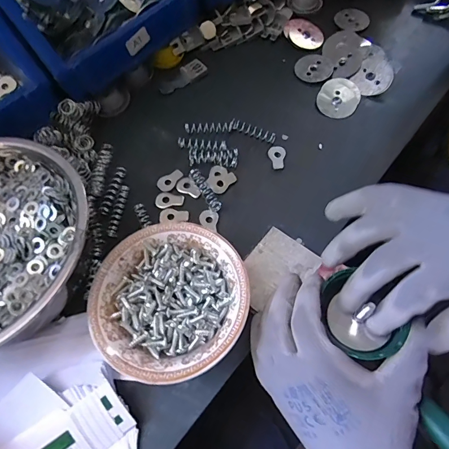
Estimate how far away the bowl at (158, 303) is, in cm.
29.6
